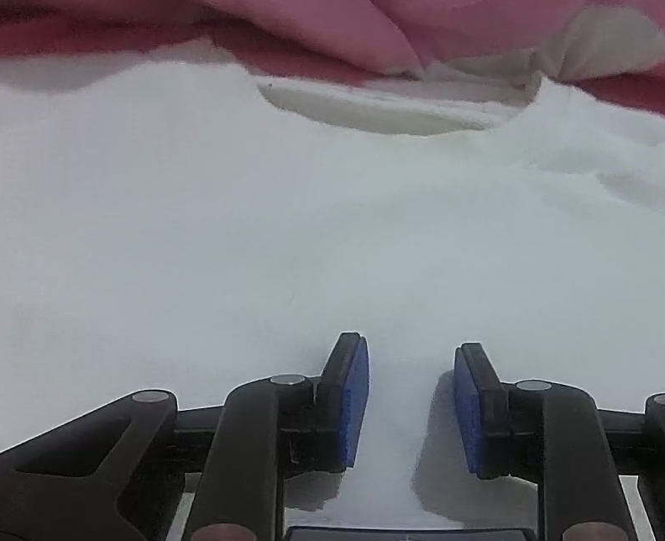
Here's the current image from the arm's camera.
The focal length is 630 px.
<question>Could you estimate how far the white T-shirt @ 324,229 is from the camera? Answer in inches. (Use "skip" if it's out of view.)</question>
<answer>7.4 inches.</answer>
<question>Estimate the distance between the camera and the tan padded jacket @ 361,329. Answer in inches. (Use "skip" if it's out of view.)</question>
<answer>skip</answer>
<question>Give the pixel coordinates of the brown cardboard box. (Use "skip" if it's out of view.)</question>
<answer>skip</answer>
